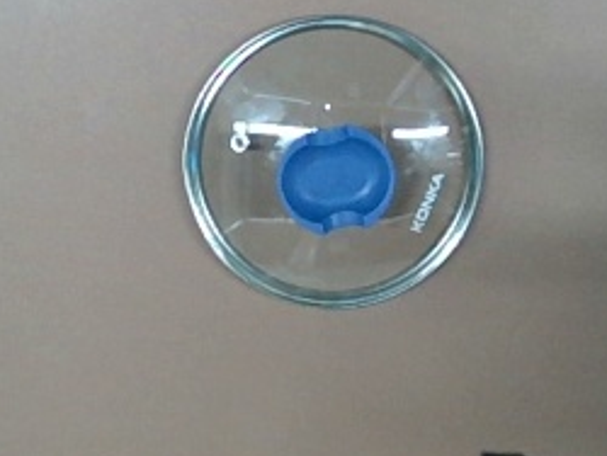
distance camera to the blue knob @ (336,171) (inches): 19.7
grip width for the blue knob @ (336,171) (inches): 2.4
